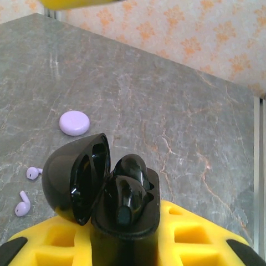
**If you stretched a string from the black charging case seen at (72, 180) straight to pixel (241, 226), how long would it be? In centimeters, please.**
approx 31.0 cm

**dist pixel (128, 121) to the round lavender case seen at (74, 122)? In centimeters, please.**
Estimated: 10.3 cm.

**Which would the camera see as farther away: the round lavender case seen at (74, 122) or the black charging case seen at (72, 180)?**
Farther: the round lavender case

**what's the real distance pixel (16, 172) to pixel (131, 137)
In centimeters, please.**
About 18.4 cm.

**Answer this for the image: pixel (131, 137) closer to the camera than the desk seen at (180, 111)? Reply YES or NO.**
YES

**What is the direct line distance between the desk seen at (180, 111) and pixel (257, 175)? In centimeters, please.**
The distance is about 18.1 cm.

